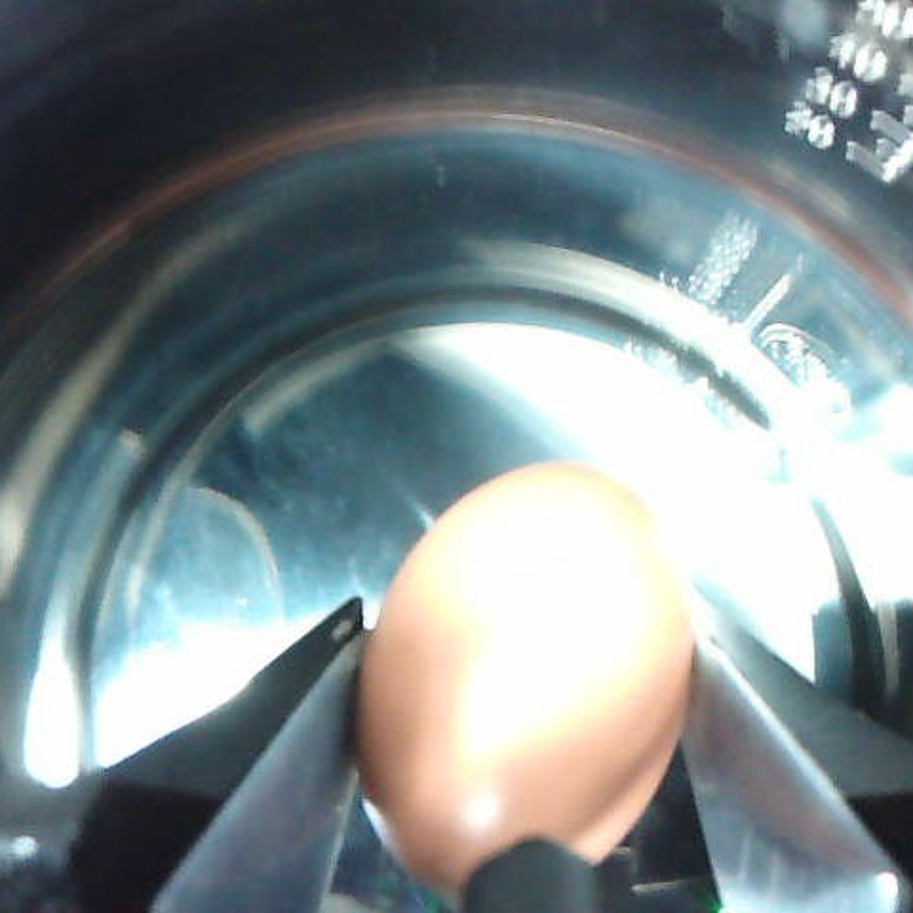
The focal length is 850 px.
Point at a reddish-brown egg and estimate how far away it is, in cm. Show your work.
Pixel: (527, 571)
Endpoints: (360, 678), (691, 678)
Apparent size = 691 - 360 = 331 px
Physical size ≈ 4.4 cm
Distance from the camera = focal length * physical size / apparent size = 850 * 4.4 / 331 = 11.3 cm
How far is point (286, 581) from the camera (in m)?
0.158
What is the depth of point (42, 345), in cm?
14.1
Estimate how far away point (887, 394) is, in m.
0.145
